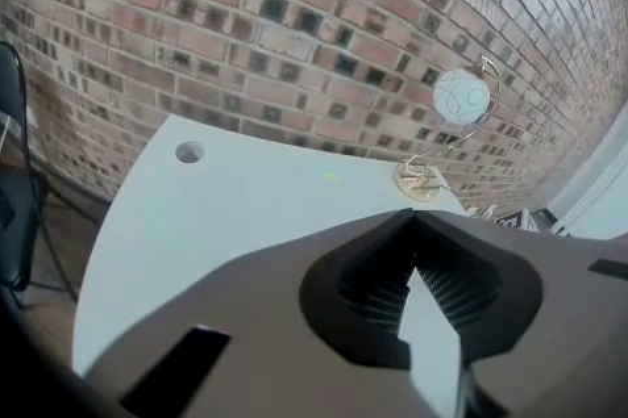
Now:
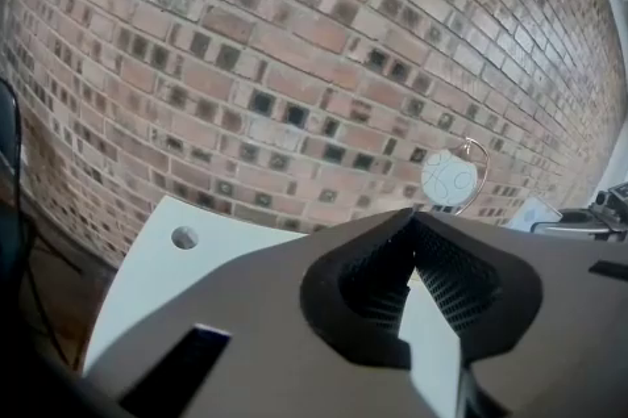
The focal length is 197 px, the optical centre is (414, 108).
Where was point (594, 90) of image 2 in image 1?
[609, 49]
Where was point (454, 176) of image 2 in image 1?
[468, 92]
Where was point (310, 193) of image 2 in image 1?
[319, 108]
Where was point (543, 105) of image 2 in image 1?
[557, 49]
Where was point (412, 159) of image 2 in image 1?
[424, 80]
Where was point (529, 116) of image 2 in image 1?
[543, 56]
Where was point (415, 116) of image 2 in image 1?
[430, 33]
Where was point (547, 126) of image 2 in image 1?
[558, 72]
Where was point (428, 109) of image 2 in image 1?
[444, 28]
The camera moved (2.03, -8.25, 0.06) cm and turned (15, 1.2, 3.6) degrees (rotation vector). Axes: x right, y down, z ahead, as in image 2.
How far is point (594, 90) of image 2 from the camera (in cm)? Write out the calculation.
Match in image 1: (609, 49)
Lens distortion: too large to triangulate
Depth ~ 106.0 cm
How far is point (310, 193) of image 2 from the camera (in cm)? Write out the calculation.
Match in image 1: (319, 108)
Lens distortion: too large to triangulate
Depth ~ 44.8 cm
